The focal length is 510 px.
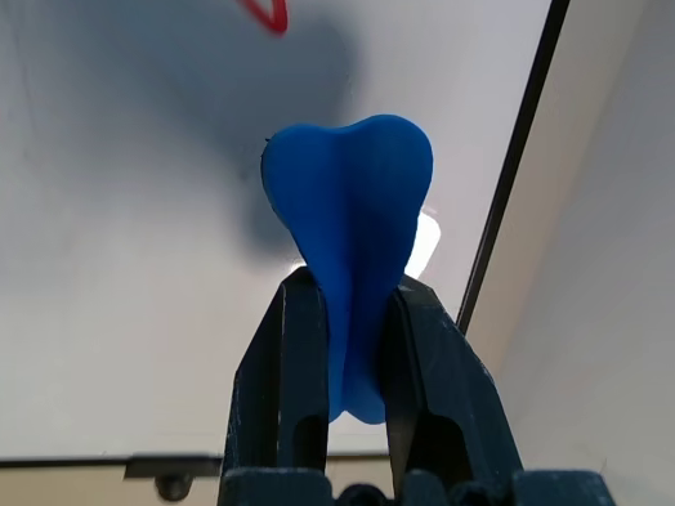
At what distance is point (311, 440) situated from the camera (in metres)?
0.08

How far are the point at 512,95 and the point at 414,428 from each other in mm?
116

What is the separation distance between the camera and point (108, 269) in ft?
0.51

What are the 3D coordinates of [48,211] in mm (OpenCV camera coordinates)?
(-84, -12, 143)

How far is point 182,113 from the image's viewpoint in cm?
13.9

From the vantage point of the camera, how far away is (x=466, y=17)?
145mm

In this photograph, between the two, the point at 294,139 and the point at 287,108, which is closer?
the point at 294,139

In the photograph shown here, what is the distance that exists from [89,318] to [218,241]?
0.05m

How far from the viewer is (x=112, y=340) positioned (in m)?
0.17

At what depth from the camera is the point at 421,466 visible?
8.7cm

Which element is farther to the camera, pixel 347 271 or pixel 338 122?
pixel 338 122

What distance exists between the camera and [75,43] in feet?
0.41

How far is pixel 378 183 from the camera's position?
102 mm

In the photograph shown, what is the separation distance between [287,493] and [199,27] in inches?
4.59

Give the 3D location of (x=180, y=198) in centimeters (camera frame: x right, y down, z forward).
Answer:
(-4.7, -1.6, 14.9)

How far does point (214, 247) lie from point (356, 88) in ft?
0.21

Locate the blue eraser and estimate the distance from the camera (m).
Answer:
(347, 184), 0.102 m
